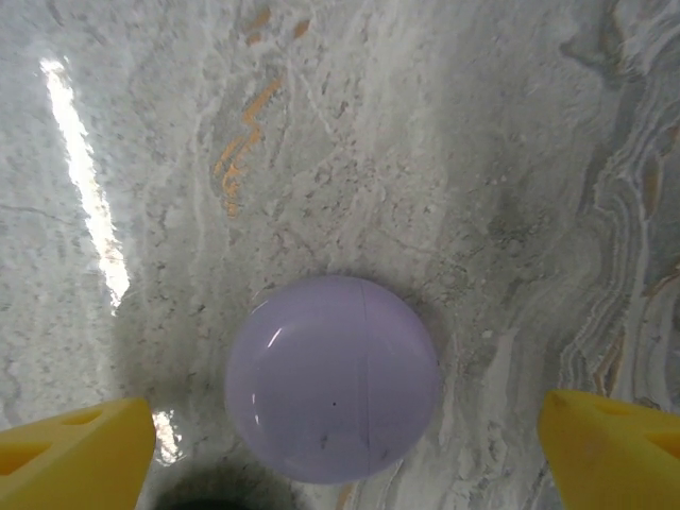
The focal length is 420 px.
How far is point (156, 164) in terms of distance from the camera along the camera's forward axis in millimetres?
96

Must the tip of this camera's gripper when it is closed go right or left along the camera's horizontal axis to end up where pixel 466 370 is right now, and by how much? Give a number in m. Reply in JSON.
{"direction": "right", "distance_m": 0.033}

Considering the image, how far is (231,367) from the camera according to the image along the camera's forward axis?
9.4 cm

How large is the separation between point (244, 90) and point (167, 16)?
0.022m

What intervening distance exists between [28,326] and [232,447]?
0.059 metres

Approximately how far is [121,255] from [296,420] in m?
0.057

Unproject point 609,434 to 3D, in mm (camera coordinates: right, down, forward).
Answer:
(46, 31, 71)

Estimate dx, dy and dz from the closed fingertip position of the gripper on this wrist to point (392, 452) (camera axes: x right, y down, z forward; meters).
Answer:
(0.011, 0.010, 0.001)

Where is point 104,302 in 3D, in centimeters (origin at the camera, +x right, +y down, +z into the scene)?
(-5.8, 1.1, 10.0)

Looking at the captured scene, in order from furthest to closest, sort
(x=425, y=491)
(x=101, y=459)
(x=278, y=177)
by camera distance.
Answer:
(x=425, y=491), (x=278, y=177), (x=101, y=459)

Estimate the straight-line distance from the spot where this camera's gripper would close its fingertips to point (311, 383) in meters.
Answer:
0.012

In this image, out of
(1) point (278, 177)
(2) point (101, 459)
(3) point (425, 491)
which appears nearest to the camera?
(2) point (101, 459)

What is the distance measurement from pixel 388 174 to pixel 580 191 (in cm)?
5.0

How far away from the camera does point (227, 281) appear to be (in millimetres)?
102

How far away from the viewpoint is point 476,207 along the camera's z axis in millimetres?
104

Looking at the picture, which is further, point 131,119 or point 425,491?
point 425,491

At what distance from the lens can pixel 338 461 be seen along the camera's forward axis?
93mm

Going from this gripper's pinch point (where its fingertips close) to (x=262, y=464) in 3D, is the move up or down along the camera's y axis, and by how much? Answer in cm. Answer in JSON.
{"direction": "down", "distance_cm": 2.2}

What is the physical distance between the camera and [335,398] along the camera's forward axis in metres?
0.090

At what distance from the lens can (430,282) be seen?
10.7 centimetres

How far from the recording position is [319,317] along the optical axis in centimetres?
8.9

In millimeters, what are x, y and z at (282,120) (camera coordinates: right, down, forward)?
(-14, -31, 96)

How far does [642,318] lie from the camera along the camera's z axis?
0.114 metres

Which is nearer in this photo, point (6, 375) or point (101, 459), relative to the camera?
point (101, 459)

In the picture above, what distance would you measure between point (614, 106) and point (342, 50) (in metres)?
0.069

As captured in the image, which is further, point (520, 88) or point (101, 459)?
point (520, 88)

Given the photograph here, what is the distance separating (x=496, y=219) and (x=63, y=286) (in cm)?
10.8
